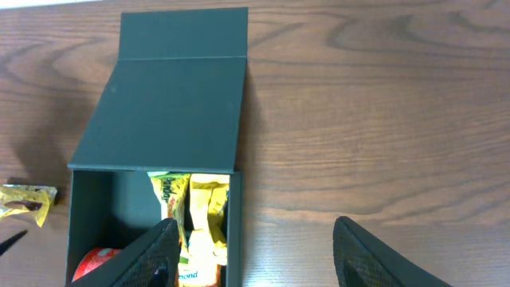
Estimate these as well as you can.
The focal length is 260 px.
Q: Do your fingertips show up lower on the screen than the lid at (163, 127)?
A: Yes.
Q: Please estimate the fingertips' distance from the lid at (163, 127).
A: Approximately 10.3 inches.
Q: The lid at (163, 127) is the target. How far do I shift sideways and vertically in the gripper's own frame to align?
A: 4.4 inches left and 1.8 inches down.
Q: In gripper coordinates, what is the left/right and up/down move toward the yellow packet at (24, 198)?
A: 13.2 inches left and 6.3 inches down.
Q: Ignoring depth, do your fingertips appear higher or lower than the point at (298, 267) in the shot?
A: Higher.
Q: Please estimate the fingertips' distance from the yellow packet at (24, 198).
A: Approximately 17.3 inches.
